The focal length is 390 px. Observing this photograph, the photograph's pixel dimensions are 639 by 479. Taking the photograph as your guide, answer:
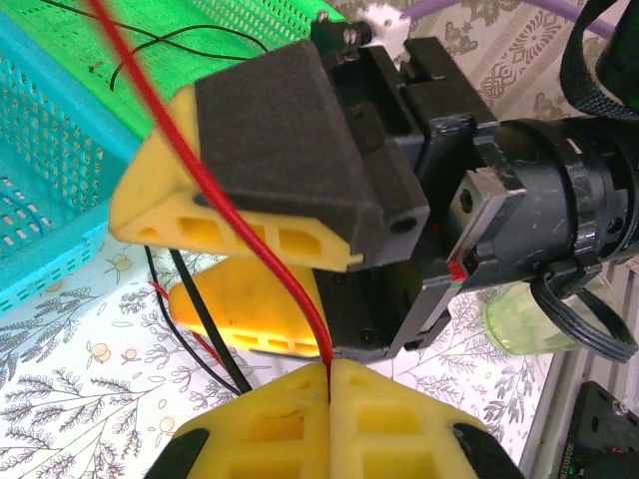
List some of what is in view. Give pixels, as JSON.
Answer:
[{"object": "red cable", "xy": [303, 304]}]

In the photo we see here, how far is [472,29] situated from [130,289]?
47.2cm

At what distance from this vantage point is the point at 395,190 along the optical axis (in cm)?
8.0

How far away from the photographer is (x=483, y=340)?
38.1 cm

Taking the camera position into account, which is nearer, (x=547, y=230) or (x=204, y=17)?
(x=547, y=230)

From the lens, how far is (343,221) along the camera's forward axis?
7.5 centimetres

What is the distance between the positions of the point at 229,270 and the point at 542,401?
35.6 cm

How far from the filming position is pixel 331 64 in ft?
0.362

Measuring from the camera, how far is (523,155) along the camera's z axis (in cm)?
12.0

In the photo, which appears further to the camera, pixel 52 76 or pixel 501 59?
pixel 501 59

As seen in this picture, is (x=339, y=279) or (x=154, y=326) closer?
(x=339, y=279)

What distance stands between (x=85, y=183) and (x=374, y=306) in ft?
0.784

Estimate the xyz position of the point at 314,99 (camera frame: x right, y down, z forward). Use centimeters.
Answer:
(-0.2, -3.3, 9.0)

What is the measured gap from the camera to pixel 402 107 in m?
0.098

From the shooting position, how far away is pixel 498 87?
48.5cm

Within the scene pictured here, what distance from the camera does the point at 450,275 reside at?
4.04 inches

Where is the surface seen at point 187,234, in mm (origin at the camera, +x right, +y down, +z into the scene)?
(-30, -1, 86)
